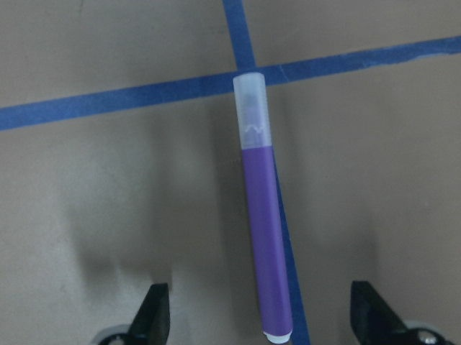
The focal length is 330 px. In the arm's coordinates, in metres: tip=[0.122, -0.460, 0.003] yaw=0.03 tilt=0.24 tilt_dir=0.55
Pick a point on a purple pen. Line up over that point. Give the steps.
Purple pen: at (248, 85)
Where the gripper would land: (254, 288)
Error right in the image ≈ -0.002 m
Error up in the image ≈ 0.100 m
Image right, in the arm's axes = (cos(yaw), sin(yaw)) = (cos(0.03), sin(0.03)) = (1.000, 0.030)
Image up, in the arm's axes = (-sin(yaw), cos(yaw)) = (-0.030, 1.000)
Move = error right × image right + error up × image up = -0.002 × (1.000, 0.030) + 0.100 × (-0.030, 1.000) = (-0.005, 0.100) m
Goal = tip + move = (0.122, -0.460) + (-0.005, 0.100) = (0.117, -0.360) m
Length of the move = √((-0.005)² + 0.100²) = 0.100 m
Lined up before moving (within 0.02 m)? 0.100 ≥ 0.02, so no
